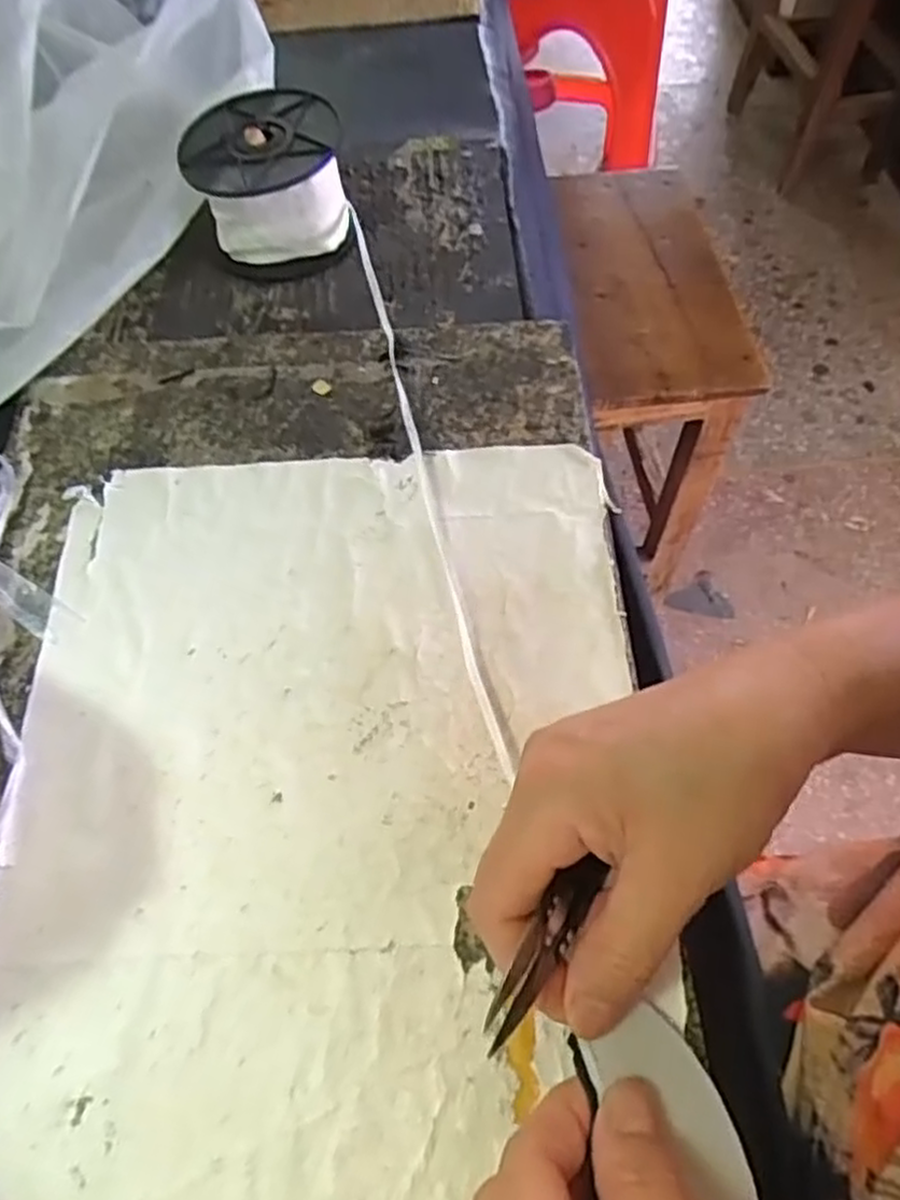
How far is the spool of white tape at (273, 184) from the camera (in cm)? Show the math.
Opposite edges: (271, 88), (270, 280)
Actual size ≈ 11.2 cm
Size in pixels = √((271 - 270)² + (280 - 88)²) = 192 px
Focal length ≈ 790 px
Depth = focal length · actual size / size in pixels = 790 · 11.2 / 192 = 46.1 cm
